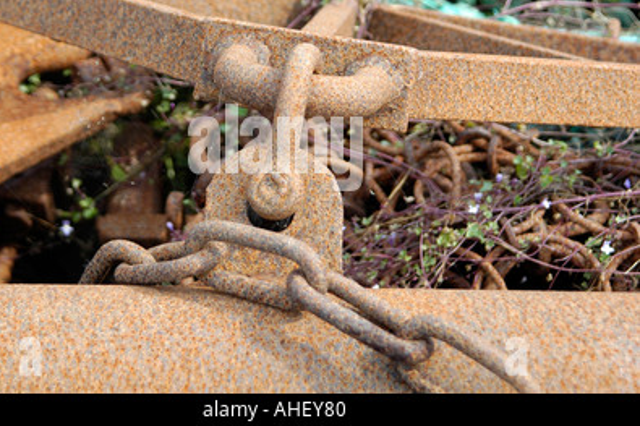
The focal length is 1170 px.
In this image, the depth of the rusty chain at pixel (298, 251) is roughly 78.7 cm.
